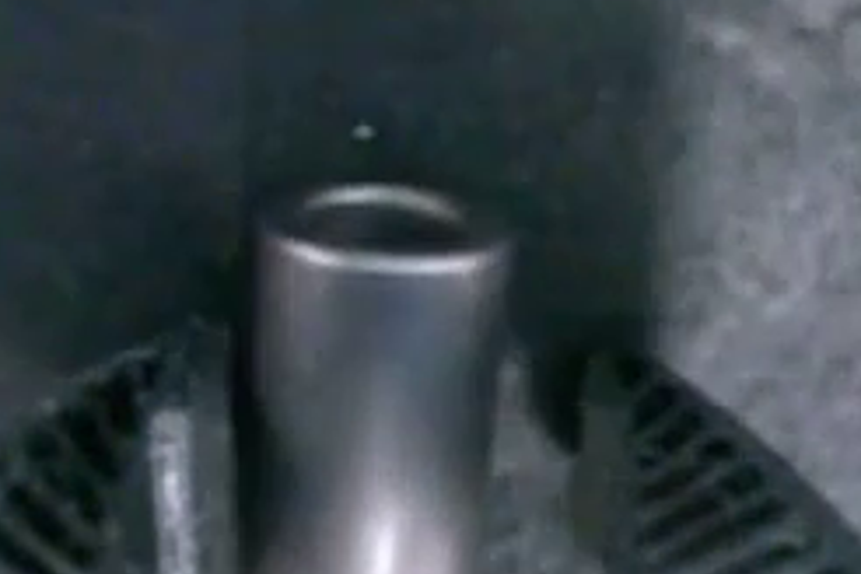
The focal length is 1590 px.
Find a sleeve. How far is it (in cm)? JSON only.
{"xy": [379, 442], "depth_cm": 11.1}
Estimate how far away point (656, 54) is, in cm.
12.5
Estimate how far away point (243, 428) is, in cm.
11.8
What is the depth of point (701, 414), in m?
0.112
